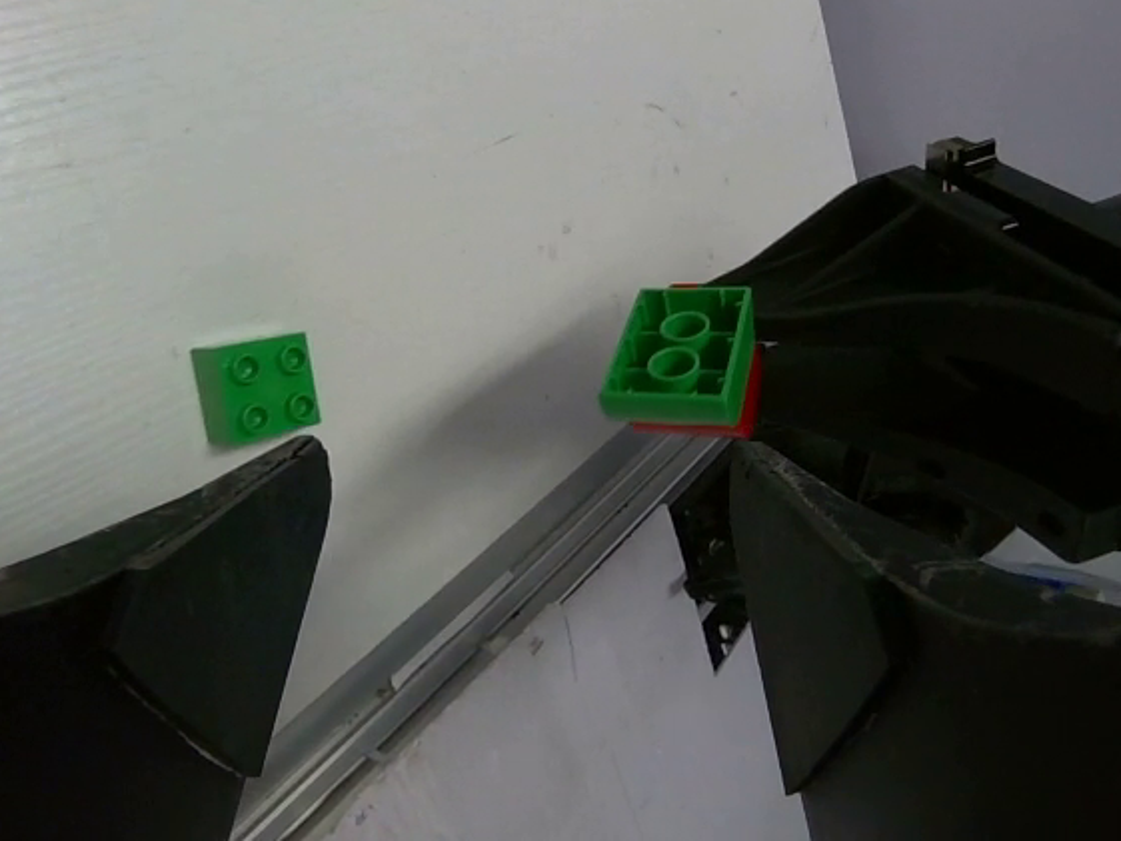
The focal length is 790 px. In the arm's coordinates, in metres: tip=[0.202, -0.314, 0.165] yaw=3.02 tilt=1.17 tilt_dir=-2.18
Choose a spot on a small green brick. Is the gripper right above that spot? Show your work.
Small green brick: at (254, 388)
Going straight down, the gripper lands at: (190, 441)
Offset right in the picture ≈ 0.012 m
Offset up in the picture ≈ 0.017 m
Picture right, in the arm's axes = (cos(yaw), sin(yaw)) = (cos(3.02), sin(3.02)) = (-0.993, 0.121)
Picture up, in the arm's axes = (-sin(yaw), cos(yaw)) = (-0.121, -0.993)
Move = offset right × picture right + offset up × picture up = 0.012 × (-0.993, 0.121) + 0.017 × (-0.121, -0.993) = (-0.014, -0.015) m
New position = tip + move = (0.202, -0.314) + (-0.014, -0.015) = (0.188, -0.329) m
Length of the move = √((-0.014)² + (-0.015)²) = 0.021 m
Lined up (within 0.02 m)? 0.021 ≥ 0.02, so no
